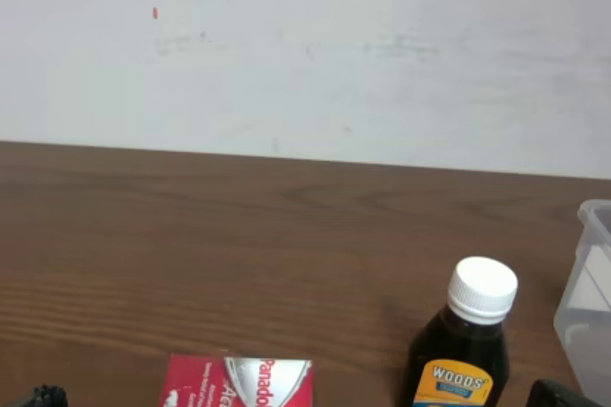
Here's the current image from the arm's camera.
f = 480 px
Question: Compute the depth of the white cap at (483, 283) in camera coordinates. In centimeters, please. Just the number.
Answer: 22.9

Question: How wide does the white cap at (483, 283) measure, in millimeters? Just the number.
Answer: 29

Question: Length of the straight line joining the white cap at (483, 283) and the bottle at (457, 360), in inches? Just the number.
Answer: 1.8

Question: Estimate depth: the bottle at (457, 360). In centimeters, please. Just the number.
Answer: 24.6

